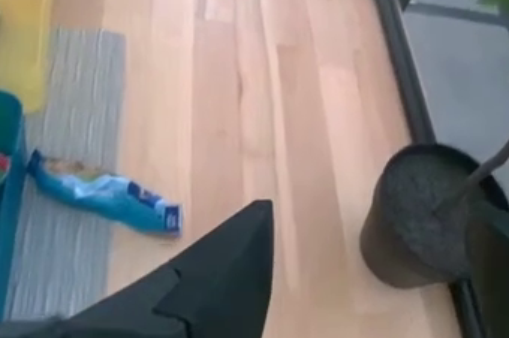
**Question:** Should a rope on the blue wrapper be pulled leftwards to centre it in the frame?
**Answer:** no

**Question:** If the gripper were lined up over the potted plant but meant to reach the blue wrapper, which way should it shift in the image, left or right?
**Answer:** left

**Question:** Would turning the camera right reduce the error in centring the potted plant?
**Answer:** yes

